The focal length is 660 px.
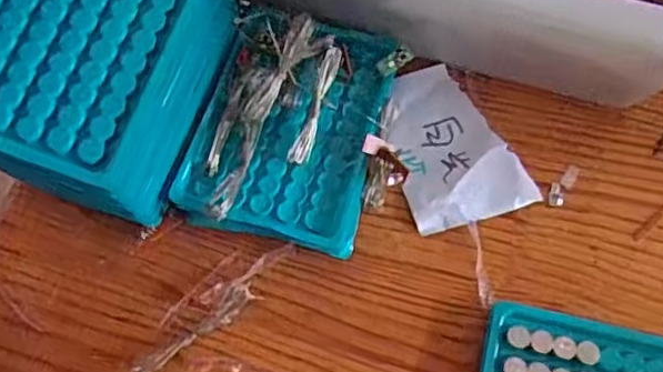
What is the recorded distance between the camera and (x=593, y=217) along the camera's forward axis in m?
0.37

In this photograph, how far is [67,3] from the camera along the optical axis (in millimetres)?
311

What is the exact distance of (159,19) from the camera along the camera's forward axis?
0.31 m

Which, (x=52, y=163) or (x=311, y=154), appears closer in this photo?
(x=52, y=163)

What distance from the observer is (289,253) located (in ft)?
1.20

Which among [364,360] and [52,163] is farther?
[364,360]

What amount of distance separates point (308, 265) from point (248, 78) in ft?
0.36

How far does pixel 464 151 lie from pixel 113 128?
191 mm

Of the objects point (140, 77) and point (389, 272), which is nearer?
point (140, 77)

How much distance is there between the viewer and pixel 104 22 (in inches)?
12.19

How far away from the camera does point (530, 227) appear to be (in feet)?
1.20

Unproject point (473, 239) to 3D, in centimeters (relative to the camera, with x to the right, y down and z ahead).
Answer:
(7.8, 2.9, 36.0)

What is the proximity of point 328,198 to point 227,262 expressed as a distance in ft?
0.22

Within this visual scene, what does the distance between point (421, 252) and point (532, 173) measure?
7.8cm

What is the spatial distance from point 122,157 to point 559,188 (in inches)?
9.25

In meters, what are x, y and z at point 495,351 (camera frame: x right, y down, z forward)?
(0.083, 0.083, 0.333)

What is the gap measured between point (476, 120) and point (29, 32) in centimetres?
24.0

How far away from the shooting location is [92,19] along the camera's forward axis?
310 mm

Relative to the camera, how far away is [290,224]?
34.8cm

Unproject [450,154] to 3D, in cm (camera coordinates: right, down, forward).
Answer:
(6.8, -1.8, 37.7)

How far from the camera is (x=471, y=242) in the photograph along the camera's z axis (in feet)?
1.18
